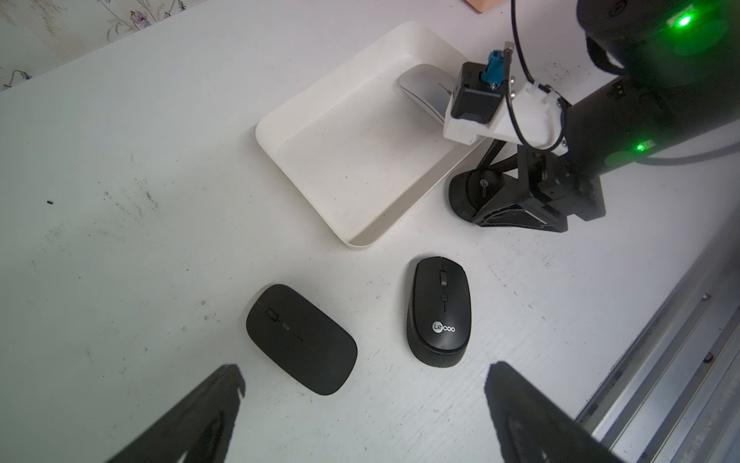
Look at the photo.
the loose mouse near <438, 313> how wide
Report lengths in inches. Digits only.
2.4
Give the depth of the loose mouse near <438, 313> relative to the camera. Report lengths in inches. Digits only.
9.5
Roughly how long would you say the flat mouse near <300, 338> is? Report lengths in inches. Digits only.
4.3
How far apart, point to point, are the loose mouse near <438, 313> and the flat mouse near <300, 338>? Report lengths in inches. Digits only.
5.2
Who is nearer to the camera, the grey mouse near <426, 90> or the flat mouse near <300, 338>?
flat mouse
